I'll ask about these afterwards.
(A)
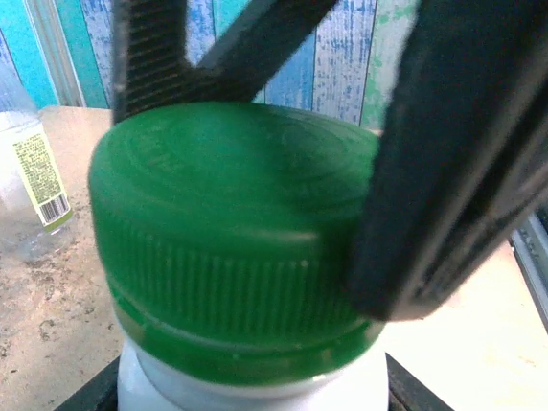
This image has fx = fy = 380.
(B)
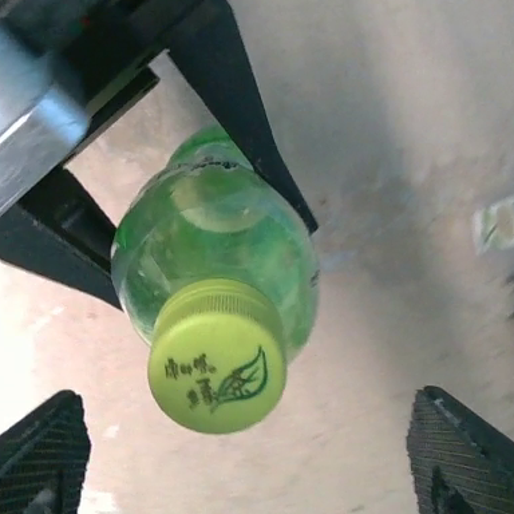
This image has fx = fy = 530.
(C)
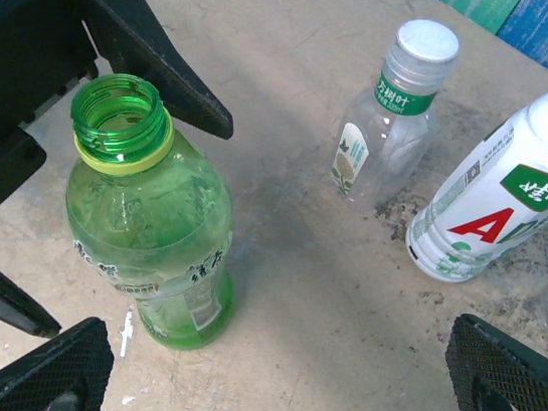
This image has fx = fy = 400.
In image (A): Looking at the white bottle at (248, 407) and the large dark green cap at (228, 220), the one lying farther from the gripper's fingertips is the large dark green cap.
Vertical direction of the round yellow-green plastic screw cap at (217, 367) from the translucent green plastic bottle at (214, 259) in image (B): down
